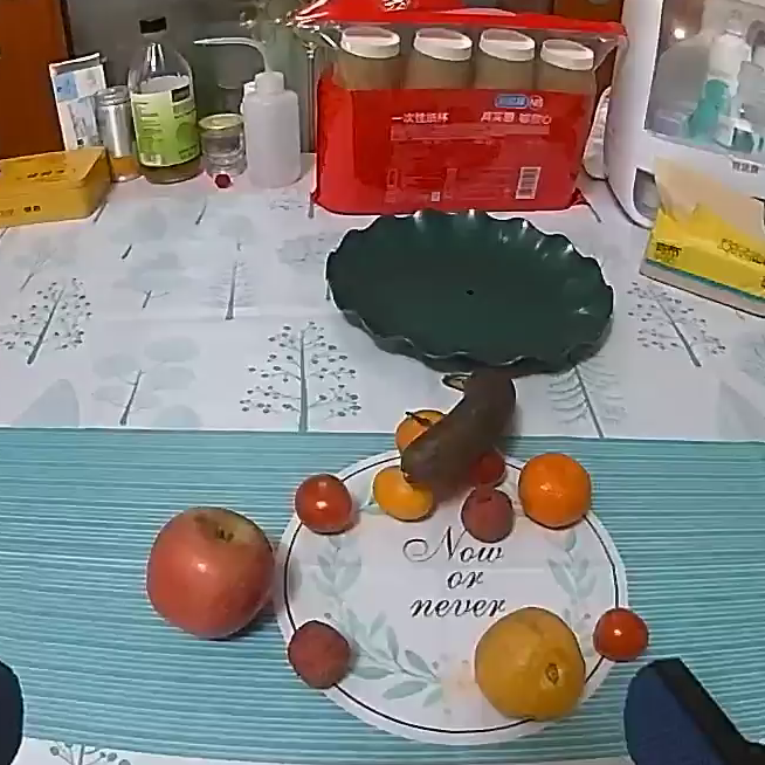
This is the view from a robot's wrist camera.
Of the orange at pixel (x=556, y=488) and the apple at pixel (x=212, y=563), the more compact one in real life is the orange.
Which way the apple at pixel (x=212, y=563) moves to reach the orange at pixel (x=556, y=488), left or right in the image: right.
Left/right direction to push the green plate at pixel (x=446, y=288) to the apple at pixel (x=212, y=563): left.
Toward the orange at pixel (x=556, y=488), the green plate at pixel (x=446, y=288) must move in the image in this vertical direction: down.
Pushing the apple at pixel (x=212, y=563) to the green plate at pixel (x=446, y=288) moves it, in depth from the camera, farther
